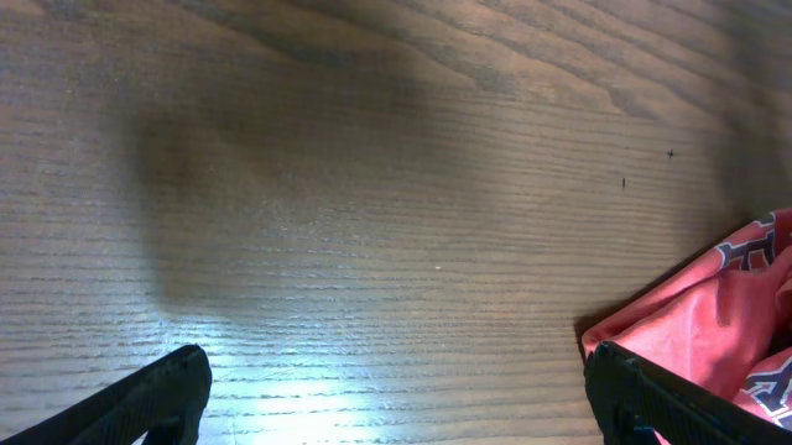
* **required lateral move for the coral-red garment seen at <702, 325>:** right
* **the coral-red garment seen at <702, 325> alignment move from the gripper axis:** right: 17 centimetres, down: 7 centimetres
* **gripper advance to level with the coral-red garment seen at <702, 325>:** 10 centimetres
